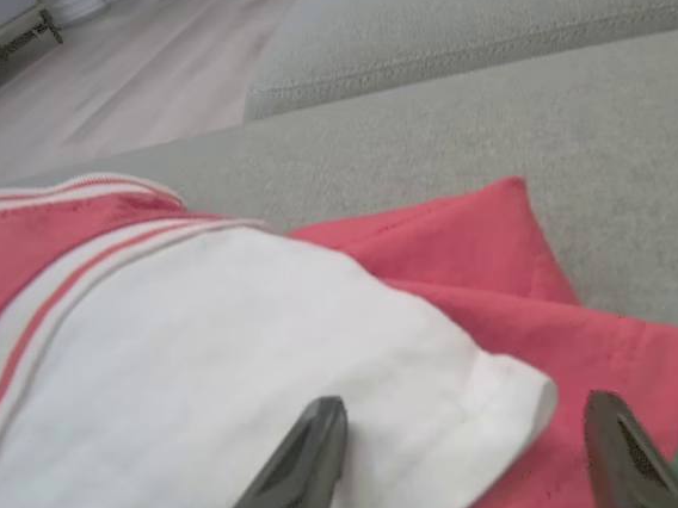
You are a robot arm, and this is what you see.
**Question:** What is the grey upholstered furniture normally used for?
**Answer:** It is normally used for sitting or resting on.

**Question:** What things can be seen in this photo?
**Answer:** Red and white clothing, grey upholstered furniture, pale floor, gripper fingers

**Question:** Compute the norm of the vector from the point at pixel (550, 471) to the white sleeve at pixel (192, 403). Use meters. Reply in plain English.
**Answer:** I'd say 0.072 m.

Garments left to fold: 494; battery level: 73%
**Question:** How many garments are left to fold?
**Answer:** 494 garments

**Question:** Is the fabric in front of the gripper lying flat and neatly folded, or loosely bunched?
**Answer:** It is lying loosely, with uneven folds.

